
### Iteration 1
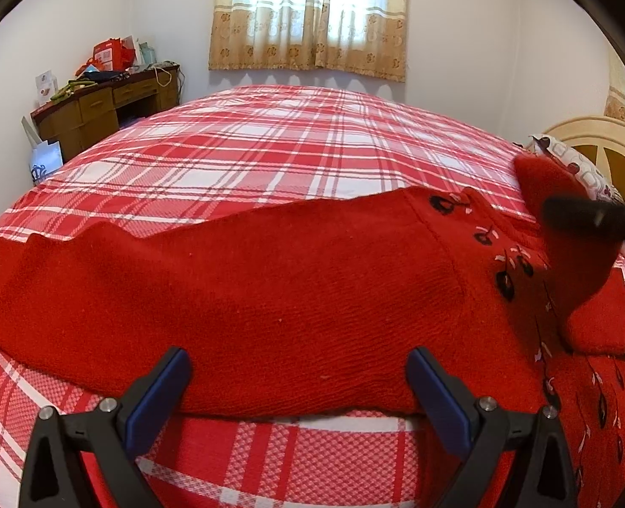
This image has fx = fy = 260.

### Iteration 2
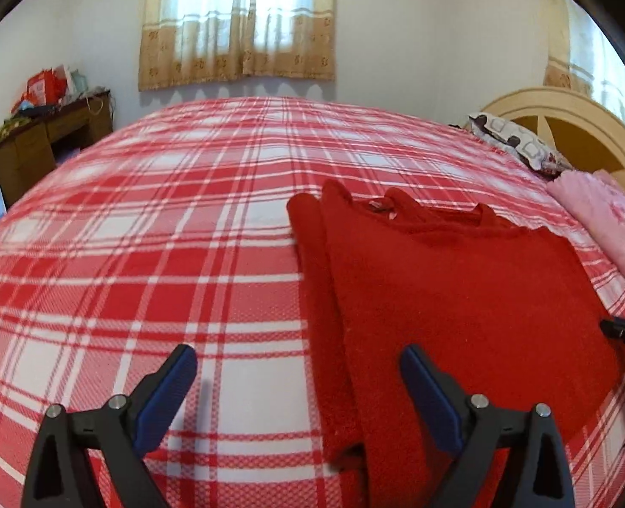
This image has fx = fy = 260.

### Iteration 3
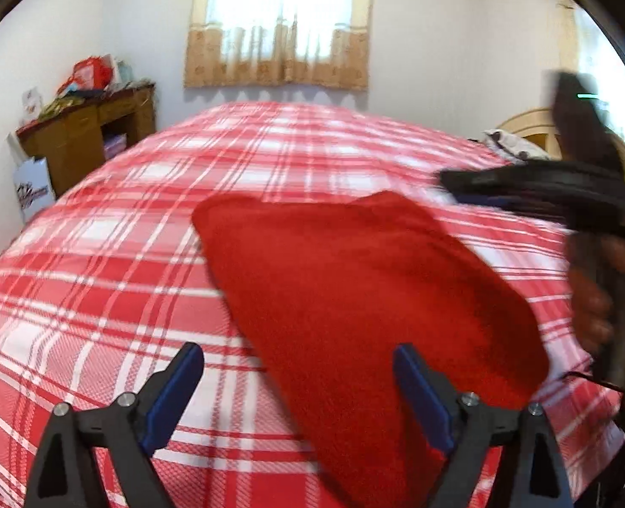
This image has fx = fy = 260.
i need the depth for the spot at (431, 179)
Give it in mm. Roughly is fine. 490
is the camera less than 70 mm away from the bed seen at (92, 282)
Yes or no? No
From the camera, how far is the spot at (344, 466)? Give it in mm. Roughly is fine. 91
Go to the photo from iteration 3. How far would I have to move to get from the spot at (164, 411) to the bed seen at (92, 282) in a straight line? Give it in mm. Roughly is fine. 197
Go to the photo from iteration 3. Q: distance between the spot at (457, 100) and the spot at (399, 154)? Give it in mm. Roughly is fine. 2144
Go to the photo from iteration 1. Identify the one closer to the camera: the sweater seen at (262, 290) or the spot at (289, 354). spot at (289, 354)
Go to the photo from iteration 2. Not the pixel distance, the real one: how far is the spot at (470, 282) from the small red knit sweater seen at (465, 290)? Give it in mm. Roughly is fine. 14
